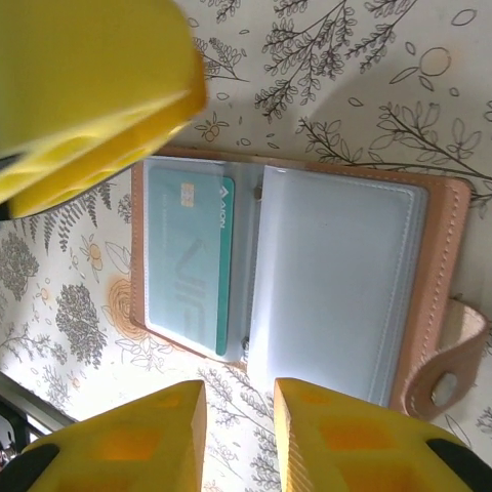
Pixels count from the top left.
Query: What does the teal credit card measure lengthwise in millimeters?
Result: 83 mm
Query: The salmon-brown folding card holder — depth in millimeters?
Result: 159 mm
Query: Any idea how far the salmon-brown folding card holder at (306, 271) is from the small shiny metal stud at (445, 386) in millimeters?
Result: 62 mm
